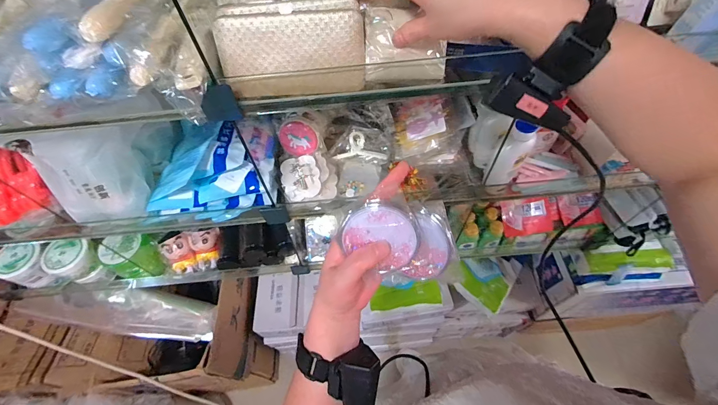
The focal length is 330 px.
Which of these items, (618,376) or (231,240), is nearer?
(231,240)

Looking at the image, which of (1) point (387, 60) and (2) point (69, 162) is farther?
(2) point (69, 162)

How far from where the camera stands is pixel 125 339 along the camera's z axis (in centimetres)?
87.3

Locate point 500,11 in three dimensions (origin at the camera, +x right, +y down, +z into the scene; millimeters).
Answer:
(108, -145, 252)

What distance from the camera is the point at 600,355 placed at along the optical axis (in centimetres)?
111.0

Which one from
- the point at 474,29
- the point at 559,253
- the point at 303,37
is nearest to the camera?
the point at 474,29

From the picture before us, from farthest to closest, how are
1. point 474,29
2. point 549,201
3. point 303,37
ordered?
1. point 549,201
2. point 303,37
3. point 474,29

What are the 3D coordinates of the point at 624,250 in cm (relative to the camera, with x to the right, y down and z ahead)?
(61.2, 11.0, 76.0)

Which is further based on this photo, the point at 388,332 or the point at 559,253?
the point at 388,332

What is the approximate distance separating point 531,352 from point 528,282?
414 mm

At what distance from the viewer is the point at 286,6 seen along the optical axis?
34.2cm

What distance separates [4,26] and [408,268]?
47.7 centimetres

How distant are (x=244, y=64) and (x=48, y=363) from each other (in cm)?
99.6

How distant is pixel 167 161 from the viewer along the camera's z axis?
0.612 meters

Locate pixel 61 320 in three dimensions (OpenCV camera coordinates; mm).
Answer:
(-808, 318, 895)

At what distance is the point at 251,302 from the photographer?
107.2 centimetres

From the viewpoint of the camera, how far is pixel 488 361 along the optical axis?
426 millimetres

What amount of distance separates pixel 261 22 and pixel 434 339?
1226 millimetres

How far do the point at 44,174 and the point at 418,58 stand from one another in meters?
0.537

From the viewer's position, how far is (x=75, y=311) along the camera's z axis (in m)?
0.912

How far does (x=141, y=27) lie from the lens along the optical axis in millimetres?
328

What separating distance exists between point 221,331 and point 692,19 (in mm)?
1048

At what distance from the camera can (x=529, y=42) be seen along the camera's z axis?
253 mm
